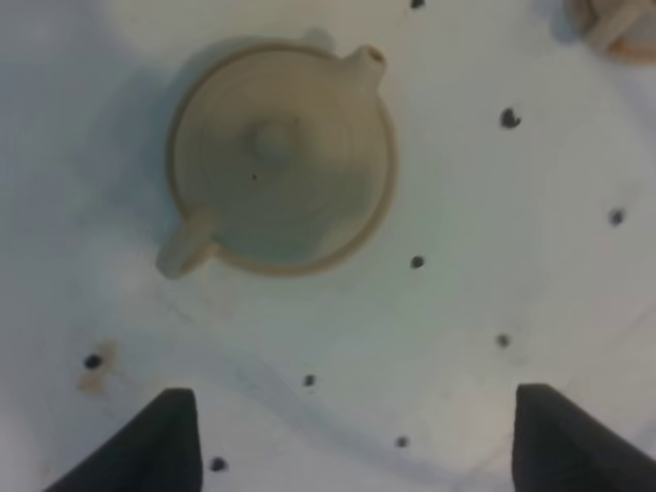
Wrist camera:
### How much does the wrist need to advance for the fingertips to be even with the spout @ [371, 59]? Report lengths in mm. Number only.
197

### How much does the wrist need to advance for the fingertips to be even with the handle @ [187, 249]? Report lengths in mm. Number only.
155

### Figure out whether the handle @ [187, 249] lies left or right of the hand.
left

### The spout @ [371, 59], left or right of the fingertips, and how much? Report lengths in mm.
right: 15

